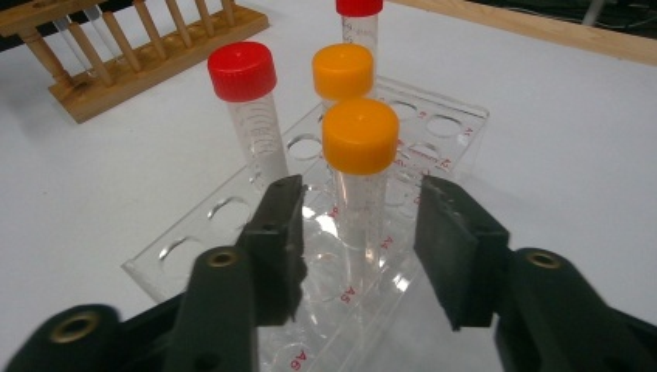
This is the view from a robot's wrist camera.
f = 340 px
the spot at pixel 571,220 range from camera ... 19.9 cm
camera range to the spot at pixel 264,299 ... 7.6 cm
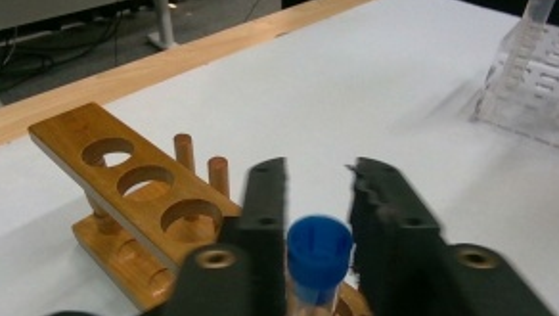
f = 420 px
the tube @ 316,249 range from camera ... 9.1 cm
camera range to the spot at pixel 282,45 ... 48.9 cm
